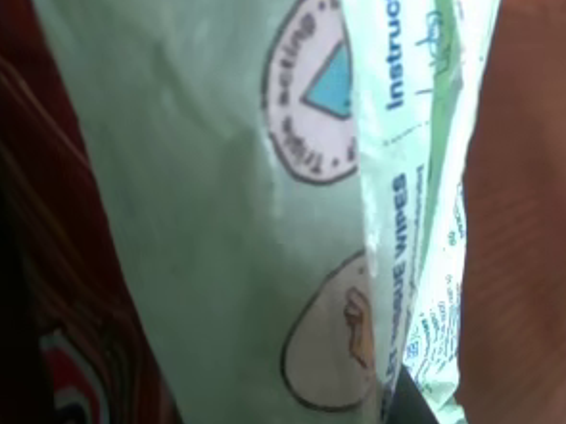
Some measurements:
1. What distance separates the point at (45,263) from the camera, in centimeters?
9.1
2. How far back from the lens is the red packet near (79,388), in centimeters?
9.4
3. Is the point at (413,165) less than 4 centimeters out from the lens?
no
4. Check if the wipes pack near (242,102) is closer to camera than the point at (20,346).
yes
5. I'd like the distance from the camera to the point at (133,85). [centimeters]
5.4
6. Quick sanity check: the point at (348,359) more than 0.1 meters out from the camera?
no
